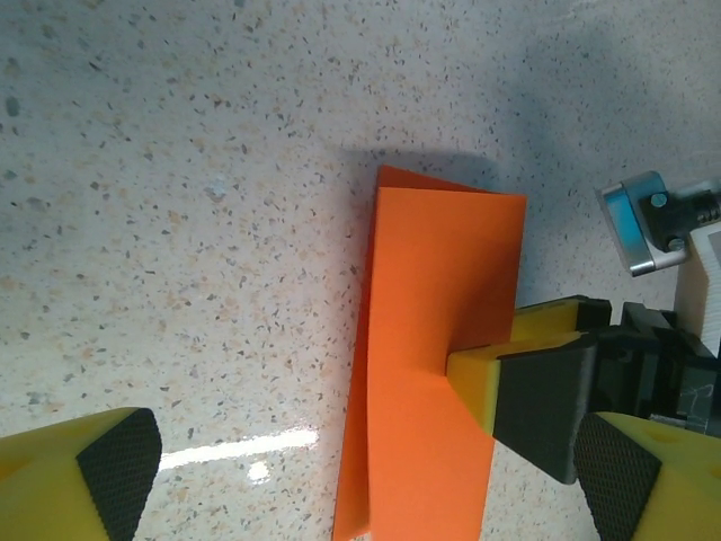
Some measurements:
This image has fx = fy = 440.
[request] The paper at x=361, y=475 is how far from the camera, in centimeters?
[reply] It's roughly 22.3 centimetres from the lens.
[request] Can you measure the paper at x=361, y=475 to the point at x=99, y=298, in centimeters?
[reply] The distance is about 15.0 centimetres.
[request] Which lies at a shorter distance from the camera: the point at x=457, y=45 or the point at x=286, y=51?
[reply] The point at x=286, y=51 is the nearer one.
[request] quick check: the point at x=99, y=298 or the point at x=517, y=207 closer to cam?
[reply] The closer one is the point at x=99, y=298.
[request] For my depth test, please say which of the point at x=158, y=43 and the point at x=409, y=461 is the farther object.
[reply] The point at x=409, y=461 is further away.
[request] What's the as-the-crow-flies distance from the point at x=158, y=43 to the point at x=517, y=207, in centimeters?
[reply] It's about 16.8 centimetres.
